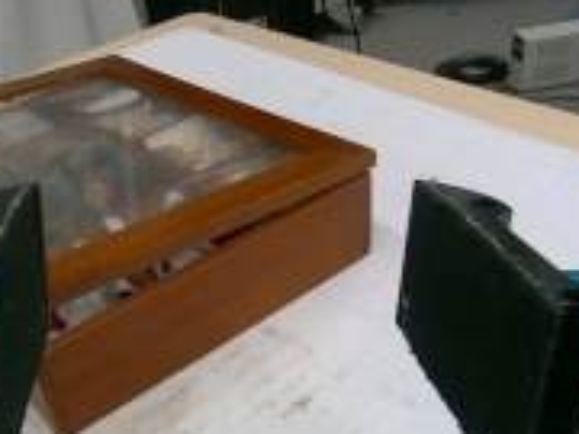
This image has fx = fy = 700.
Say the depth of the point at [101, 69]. Around 19.8 in.
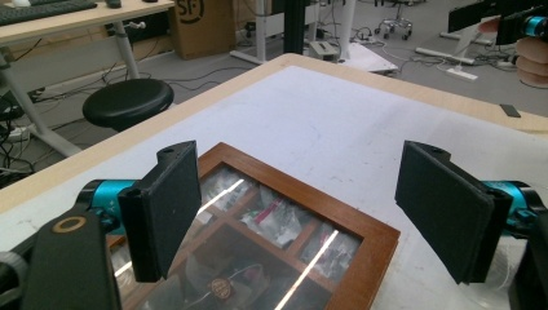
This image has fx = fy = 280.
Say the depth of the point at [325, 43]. Around 91.3 in.
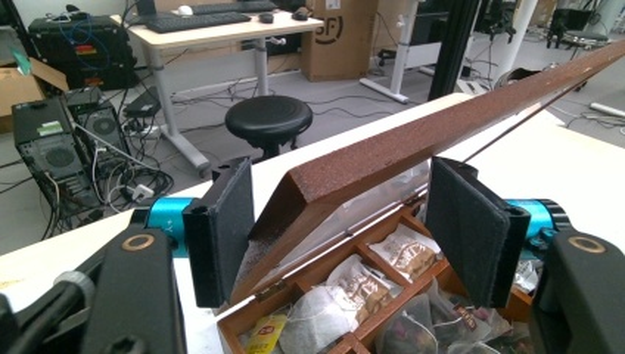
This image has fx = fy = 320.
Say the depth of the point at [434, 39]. Around 99.8 in.
